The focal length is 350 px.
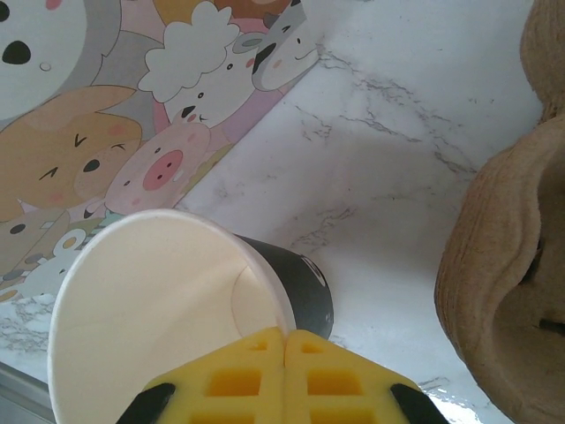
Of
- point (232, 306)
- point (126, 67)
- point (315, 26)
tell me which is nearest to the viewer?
point (126, 67)

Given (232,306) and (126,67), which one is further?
(232,306)

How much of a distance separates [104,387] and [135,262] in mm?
46

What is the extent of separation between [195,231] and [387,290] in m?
0.12

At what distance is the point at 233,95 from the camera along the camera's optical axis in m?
0.18

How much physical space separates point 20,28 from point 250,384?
104mm

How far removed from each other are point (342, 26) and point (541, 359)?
0.19 metres

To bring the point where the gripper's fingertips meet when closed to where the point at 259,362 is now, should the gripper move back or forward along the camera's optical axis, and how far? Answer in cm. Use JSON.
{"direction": "back", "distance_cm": 2.1}

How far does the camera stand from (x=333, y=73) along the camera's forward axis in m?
0.21

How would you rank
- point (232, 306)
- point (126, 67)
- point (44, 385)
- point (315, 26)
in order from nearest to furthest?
point (126, 67) → point (232, 306) → point (315, 26) → point (44, 385)

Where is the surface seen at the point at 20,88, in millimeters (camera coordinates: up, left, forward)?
(37, 76, 101)

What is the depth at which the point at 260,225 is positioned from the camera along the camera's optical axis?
21.3 centimetres

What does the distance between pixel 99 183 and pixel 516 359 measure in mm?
178

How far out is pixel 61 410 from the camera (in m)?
0.11

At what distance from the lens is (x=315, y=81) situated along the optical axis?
0.21 meters

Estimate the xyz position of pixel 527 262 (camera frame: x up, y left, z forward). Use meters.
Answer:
(-0.015, -0.076, 0.107)

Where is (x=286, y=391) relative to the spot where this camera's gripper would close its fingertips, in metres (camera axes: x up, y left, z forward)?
(0.004, 0.000, -0.031)

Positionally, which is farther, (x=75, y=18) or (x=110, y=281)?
(x=110, y=281)

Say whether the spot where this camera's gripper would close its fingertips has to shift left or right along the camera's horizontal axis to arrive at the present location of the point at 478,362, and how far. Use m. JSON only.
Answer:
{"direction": "right", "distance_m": 0.060}

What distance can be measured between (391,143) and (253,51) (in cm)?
8.9

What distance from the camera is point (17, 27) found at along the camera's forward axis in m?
0.09

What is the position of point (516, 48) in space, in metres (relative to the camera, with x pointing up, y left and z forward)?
(0.087, -0.123, 0.181)

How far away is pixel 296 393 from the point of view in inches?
2.42

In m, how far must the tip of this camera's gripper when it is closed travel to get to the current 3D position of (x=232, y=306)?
0.09

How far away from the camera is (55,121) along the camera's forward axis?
0.382ft

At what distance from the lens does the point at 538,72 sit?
13.5 centimetres

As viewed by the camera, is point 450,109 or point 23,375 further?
point 23,375
